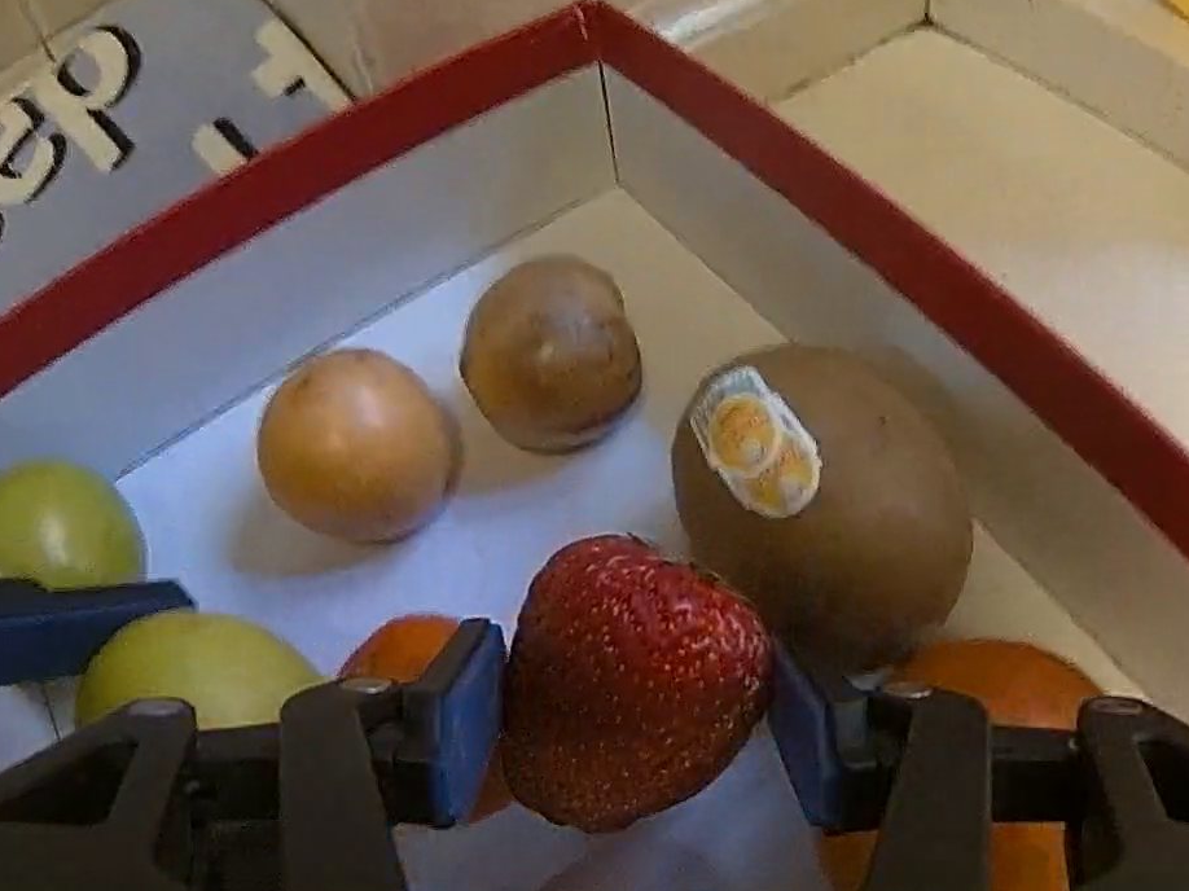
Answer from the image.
Please identify which of the red strawberry and the sticker is nearest the camera.
=> The red strawberry.
Check whether the red strawberry measures more than 0.02 metres from side to side. (Y/N)
=> Y.
Set the gripper width for the sticker: how wide is it?
=> About 0.017 metres.
